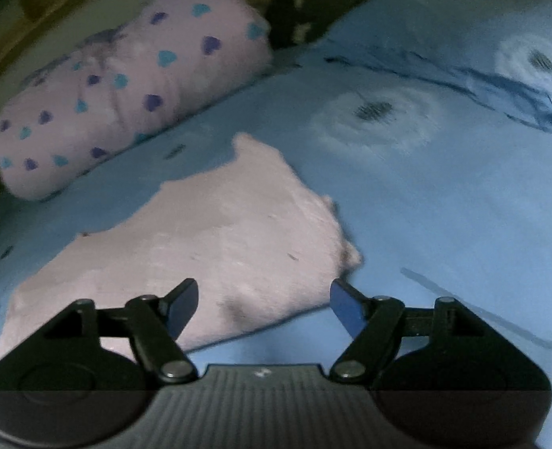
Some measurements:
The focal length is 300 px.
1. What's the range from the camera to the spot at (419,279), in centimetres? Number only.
16.8
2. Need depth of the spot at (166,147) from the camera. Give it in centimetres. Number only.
50.6
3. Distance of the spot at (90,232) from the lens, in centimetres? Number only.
36.2
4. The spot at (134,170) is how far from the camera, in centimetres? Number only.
48.2
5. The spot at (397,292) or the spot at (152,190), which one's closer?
spot at (397,292)
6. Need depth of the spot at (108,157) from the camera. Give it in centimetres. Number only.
60.3
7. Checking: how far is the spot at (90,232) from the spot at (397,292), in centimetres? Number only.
39.0
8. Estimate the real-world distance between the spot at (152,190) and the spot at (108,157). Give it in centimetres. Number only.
32.4
